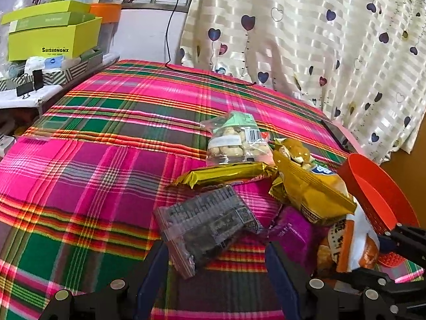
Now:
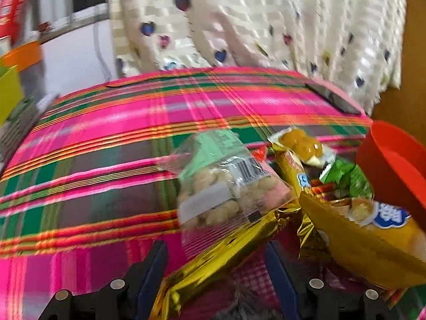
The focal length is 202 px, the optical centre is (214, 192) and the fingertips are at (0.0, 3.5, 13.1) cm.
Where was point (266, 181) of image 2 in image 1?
[262, 147]
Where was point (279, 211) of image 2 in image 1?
[265, 164]
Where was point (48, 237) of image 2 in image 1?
[108, 136]
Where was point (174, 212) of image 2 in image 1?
[201, 151]
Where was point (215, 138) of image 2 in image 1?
[242, 115]
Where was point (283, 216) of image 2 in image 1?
[267, 168]
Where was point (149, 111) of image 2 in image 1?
[198, 95]
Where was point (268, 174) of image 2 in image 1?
[265, 143]
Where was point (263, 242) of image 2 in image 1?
[251, 178]
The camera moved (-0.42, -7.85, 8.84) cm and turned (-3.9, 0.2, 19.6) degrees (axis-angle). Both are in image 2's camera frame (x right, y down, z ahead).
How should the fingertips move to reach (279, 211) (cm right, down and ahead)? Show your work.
Match in image 1: (265, 164)
Lens distortion: small
Corrected for the turn = (265, 164) rotated by (3.9, -0.2, -19.6) degrees = (250, 134)
Parallax in y = 134 - 211 = -77 px
Pixels from centre = 134 - 192 = -58 px
Depth = (focal length * move down - pixels from centre * move ahead) / parallax = (202 * (-7.85) - (-58) * 8.84) / (-77) = (-1585.7 - (-512.72)) / (-77) = -1072.98 / (-77) = 13.9 cm
Right of the camera ~ 4.7 cm
Down from the camera ~ 1.3 cm
Offset = (right, down, depth) - fingertips = (4.7, 1.3, 13.9) - (0.0, 3.5, 13.1) = (4.7, -2.2, 0.8) cm
Would the fingertips close on that exact spot? no
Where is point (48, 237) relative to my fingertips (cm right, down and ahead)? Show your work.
Match in image 1: (108, 136)
Lens distortion: too large to triangulate
Depth ~ 13.8 cm
Right of the camera ~ -15.6 cm
Down from the camera ~ 4.1 cm
Offset = (right, down, depth) - fingertips = (-15.6, 4.1, 13.8) - (0.0, 3.5, 13.1) = (-15.6, 0.6, 0.7) cm
Would the fingertips close on that exact spot? no
